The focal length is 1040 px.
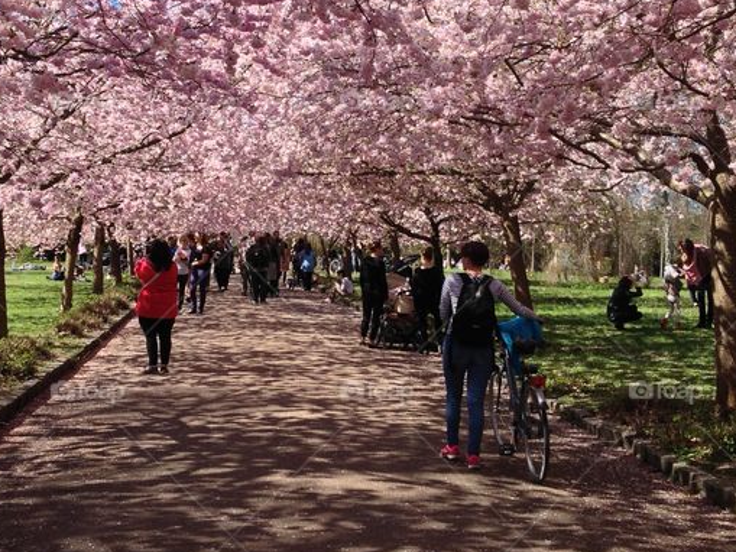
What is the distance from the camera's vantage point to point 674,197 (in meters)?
58.2

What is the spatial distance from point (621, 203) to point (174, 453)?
30358 mm

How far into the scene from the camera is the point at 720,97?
983cm

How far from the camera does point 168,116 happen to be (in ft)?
72.1

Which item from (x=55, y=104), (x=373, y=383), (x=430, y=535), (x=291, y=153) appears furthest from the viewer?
(x=291, y=153)

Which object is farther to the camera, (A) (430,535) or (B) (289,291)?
(B) (289,291)

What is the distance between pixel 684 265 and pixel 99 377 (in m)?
14.4

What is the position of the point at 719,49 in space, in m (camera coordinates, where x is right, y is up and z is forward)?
(3.55, 2.29, 10.45)

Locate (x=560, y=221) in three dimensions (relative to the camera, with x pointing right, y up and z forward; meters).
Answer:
(5.94, 1.69, 32.31)

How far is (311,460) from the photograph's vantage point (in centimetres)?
901

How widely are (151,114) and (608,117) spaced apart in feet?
41.5

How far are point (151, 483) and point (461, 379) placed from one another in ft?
8.97

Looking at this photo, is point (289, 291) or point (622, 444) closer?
point (622, 444)

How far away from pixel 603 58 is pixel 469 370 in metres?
3.19

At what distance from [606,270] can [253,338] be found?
4358 centimetres

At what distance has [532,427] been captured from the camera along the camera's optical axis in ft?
28.9

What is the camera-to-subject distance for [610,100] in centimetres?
1114

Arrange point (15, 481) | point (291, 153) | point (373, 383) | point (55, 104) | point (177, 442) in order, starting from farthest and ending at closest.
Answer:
point (291, 153), point (55, 104), point (373, 383), point (177, 442), point (15, 481)

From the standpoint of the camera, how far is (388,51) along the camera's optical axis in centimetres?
1363

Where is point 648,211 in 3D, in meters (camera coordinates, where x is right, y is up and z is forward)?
(14.80, 3.43, 55.25)

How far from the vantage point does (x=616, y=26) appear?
951 centimetres

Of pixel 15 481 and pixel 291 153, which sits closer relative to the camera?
pixel 15 481

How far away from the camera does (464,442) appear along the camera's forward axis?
33.8 ft
